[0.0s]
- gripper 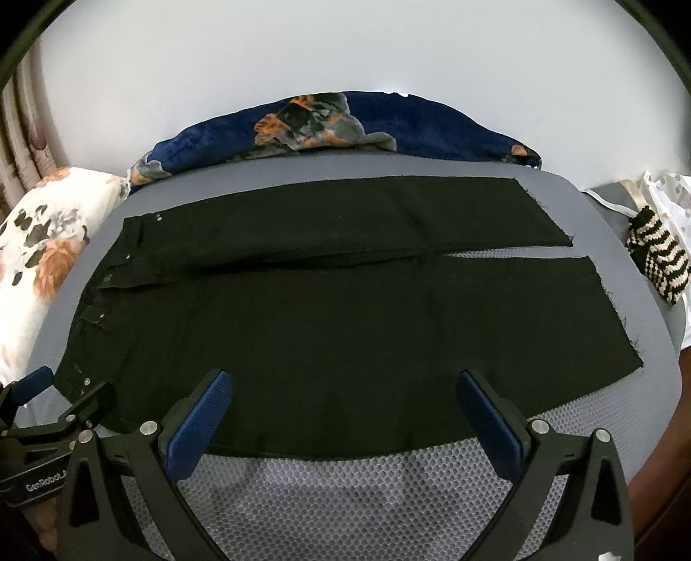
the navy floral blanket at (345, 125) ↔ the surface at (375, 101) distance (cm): 8
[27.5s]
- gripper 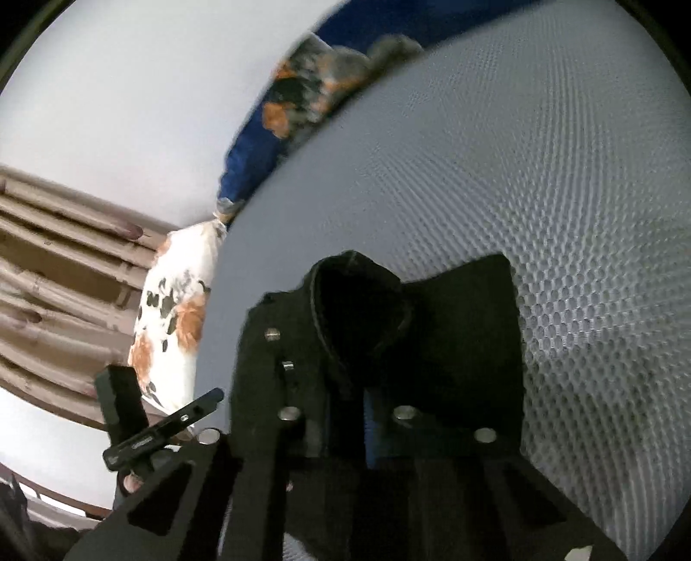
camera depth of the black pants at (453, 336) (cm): 12
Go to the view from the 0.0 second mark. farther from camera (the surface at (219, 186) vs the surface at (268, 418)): surface at (219, 186)
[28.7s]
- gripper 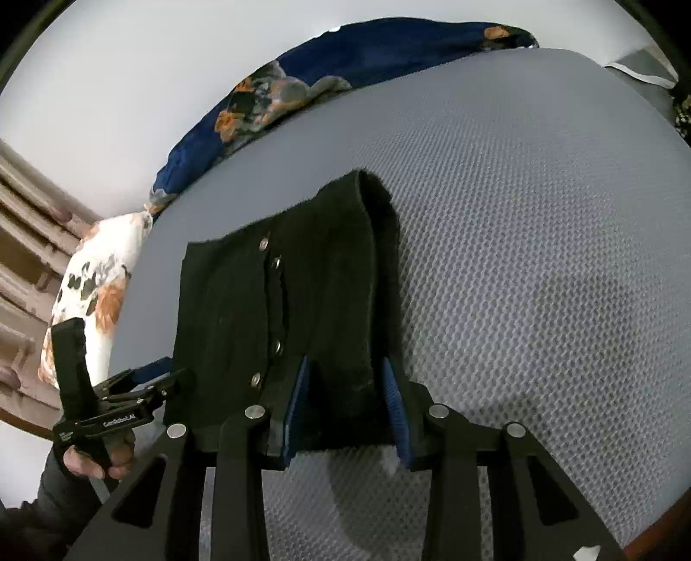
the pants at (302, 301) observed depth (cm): 17
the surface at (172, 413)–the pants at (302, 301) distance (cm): 20
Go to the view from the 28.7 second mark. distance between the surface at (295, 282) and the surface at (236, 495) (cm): 15
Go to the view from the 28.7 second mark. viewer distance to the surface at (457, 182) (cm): 19
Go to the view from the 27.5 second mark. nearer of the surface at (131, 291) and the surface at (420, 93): surface at (420, 93)
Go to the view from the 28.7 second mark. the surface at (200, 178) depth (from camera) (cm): 54
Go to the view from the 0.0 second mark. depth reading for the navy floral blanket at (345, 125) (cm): 44
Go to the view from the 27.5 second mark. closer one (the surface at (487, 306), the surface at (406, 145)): surface at (487, 306)
